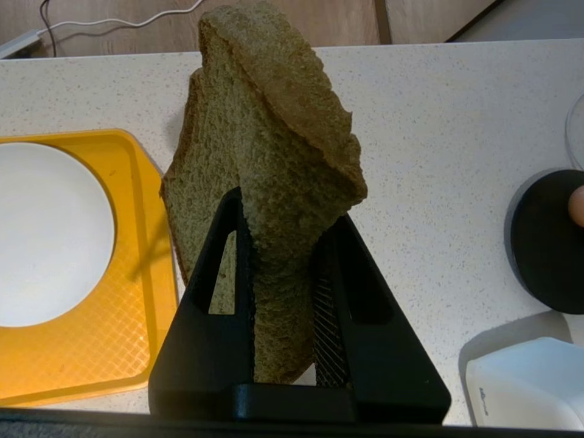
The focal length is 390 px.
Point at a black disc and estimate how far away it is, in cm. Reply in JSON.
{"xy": [556, 267], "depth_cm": 51.1}
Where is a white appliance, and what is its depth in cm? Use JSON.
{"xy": [538, 384], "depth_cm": 39.7}
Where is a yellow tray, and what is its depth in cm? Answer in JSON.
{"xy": [33, 359], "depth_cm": 43.6}
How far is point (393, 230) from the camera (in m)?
0.498
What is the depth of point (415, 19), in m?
1.343
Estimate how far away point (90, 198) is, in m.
0.450
